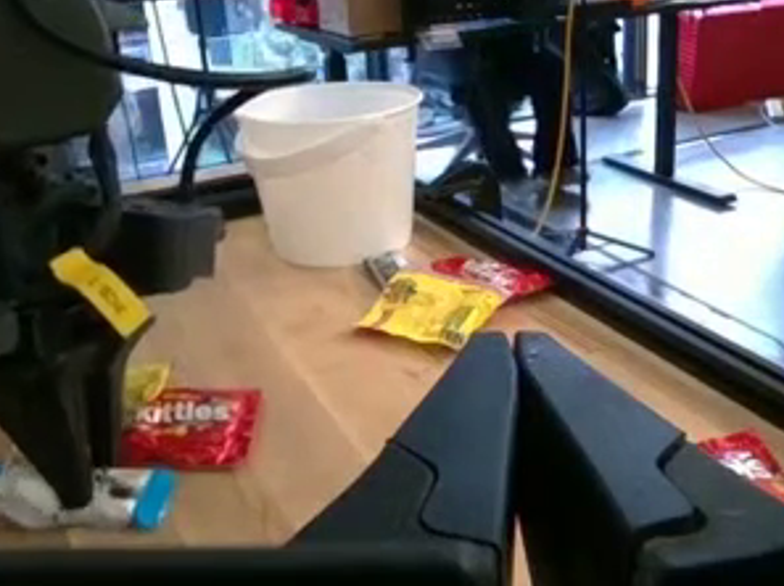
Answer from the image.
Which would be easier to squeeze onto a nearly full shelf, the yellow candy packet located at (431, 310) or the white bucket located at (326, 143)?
the yellow candy packet
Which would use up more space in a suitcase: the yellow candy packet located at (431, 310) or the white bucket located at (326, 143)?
the white bucket
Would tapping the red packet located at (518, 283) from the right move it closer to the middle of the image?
yes
